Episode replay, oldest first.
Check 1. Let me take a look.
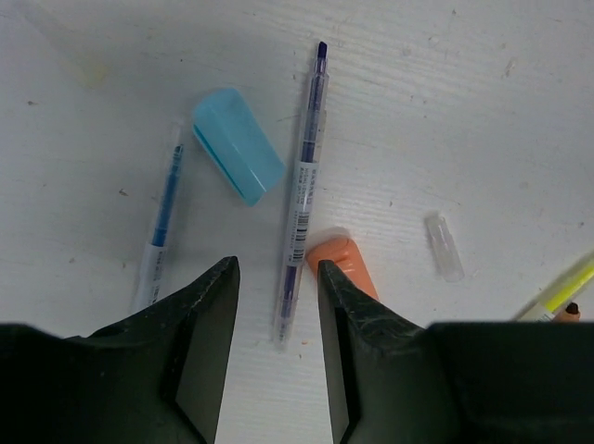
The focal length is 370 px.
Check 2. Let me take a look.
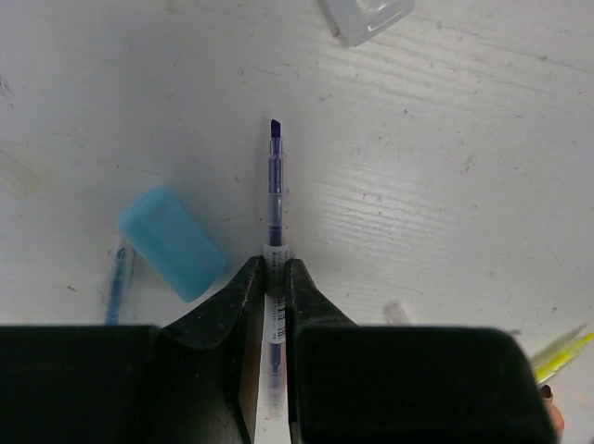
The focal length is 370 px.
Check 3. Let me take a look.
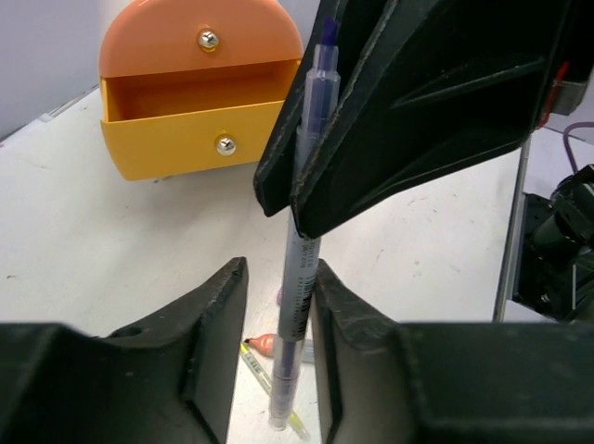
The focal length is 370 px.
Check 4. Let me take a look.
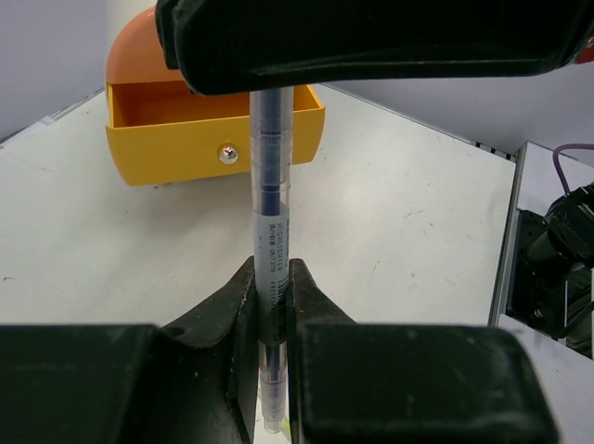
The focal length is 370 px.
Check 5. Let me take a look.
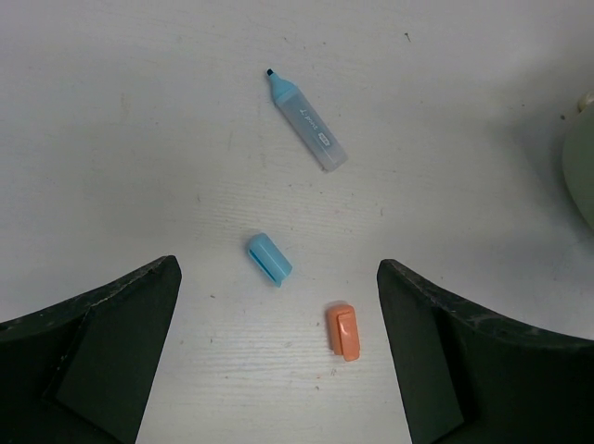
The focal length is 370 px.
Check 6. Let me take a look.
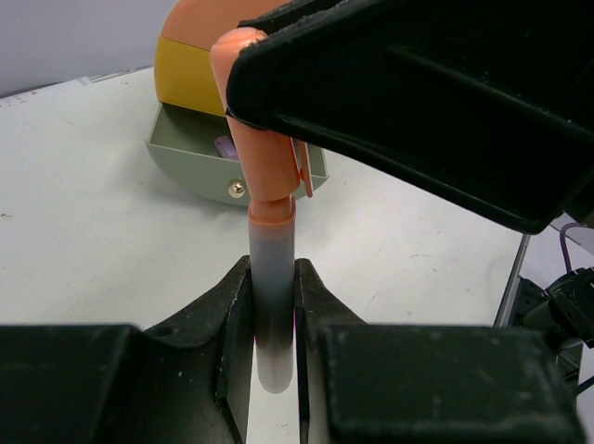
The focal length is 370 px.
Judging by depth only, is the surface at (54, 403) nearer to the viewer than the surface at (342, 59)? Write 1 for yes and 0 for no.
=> 1
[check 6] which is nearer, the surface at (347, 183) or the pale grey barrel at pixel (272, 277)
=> The pale grey barrel at pixel (272, 277) is in front.
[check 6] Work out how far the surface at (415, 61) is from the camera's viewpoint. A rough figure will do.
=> 75 mm or so.
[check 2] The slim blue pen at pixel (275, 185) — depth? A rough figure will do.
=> Close to 136 mm.
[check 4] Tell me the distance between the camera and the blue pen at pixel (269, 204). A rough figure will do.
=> 94 mm, roughly.
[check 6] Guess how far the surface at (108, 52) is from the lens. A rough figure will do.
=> It's about 618 mm away.
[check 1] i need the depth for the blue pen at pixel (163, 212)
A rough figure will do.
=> Around 161 mm.
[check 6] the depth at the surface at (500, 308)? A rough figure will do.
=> It's roughly 537 mm from the lens.
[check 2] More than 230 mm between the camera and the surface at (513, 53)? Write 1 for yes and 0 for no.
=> 0
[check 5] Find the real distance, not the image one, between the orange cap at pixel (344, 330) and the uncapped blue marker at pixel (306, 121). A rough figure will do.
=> ~184 mm
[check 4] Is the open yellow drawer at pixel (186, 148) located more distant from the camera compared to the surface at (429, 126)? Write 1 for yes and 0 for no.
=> 0
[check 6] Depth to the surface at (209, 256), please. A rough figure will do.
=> Roughly 443 mm from the viewpoint.
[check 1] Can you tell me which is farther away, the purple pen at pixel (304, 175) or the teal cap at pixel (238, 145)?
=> Probably the purple pen.
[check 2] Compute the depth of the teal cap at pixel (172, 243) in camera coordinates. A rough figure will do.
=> Close to 130 mm.
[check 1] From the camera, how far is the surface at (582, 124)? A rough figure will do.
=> Depth: 159 mm.
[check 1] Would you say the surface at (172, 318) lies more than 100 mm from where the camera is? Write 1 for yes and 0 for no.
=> 0
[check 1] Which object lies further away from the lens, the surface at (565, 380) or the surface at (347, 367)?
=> That would be the surface at (347, 367).
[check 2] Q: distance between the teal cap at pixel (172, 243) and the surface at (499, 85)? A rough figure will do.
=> 128 mm
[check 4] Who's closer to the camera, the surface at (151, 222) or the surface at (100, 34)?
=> The surface at (151, 222) is closer to the camera.
